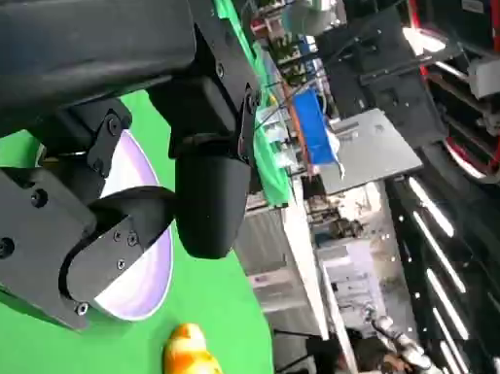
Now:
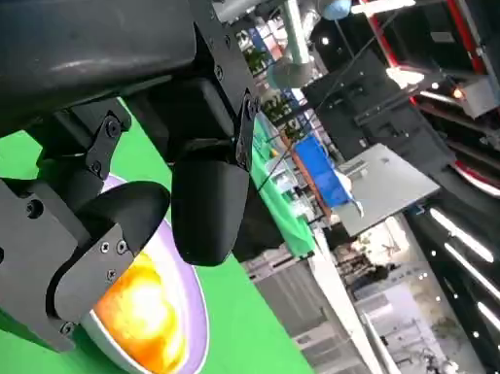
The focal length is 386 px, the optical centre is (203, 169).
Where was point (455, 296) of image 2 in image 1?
[409, 260]
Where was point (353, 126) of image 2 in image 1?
[357, 85]
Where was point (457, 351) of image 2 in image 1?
[397, 306]
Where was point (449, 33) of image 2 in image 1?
[481, 3]
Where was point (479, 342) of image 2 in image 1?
[418, 302]
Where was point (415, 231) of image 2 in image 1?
[390, 195]
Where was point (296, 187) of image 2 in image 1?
[285, 139]
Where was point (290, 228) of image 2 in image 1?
[271, 178]
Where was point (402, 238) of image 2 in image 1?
[375, 199]
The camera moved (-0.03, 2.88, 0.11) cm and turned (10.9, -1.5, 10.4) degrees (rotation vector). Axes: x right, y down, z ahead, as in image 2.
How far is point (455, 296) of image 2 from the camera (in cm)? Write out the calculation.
Match in image 1: (409, 260)
Lens distortion: small
Without the rotation = (409, 260) rotated by (-10.9, 1.5, -10.4) degrees = (455, 300)
Parallax in y = 300 - 296 = 4 px, too small to triangulate
Depth ~ 474.6 cm
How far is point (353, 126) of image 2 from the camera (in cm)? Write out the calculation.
Match in image 1: (357, 85)
Lens distortion: small
Without the rotation = (357, 85) rotated by (-10.9, 1.5, -10.4) degrees = (353, 132)
Parallax in y = 132 - 126 = 6 px, too small to triangulate
Depth ~ 240.0 cm
